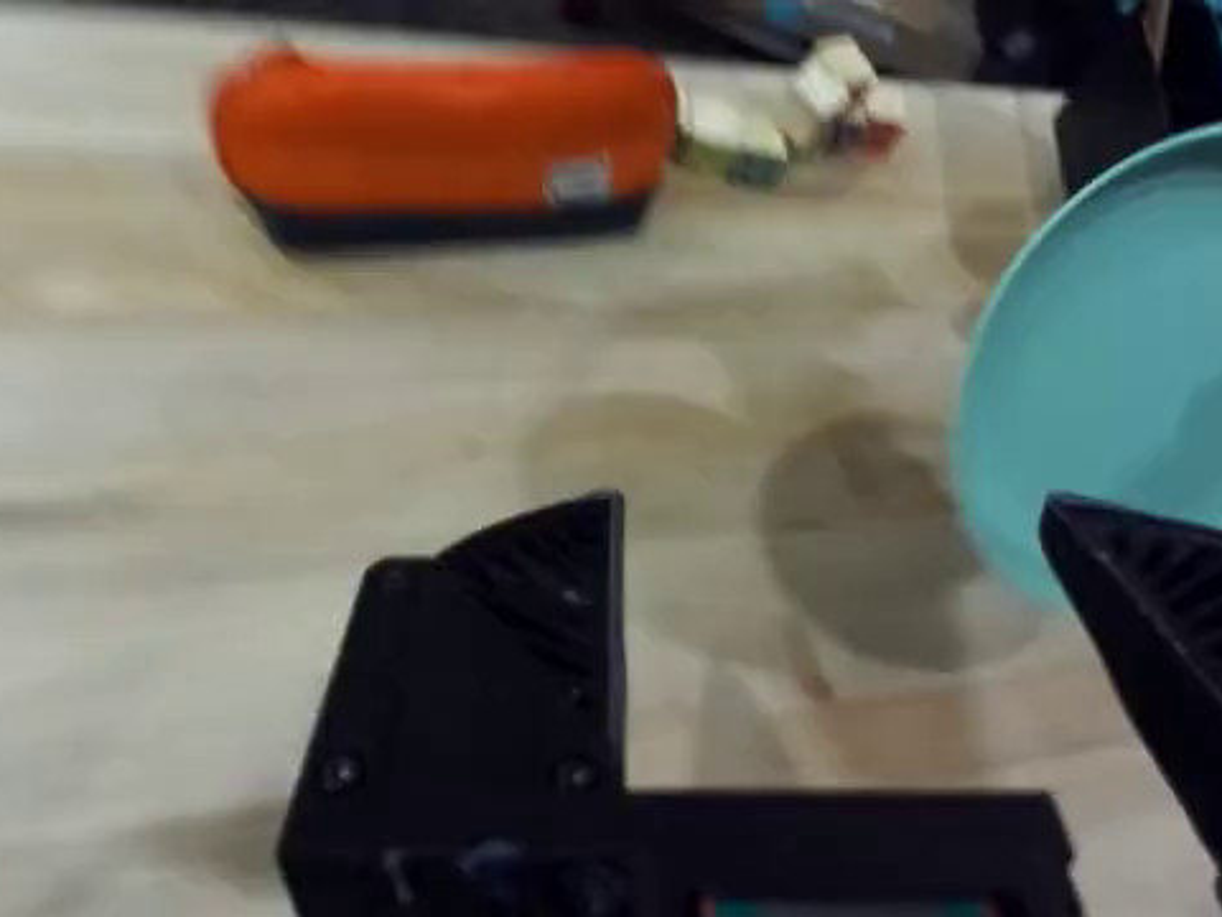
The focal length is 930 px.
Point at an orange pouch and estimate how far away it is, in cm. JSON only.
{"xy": [444, 141], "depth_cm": 44.1}
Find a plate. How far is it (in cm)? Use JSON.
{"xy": [1192, 332], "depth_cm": 33.0}
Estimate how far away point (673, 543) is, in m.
0.470
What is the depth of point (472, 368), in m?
0.479
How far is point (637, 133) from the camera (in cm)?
48.8
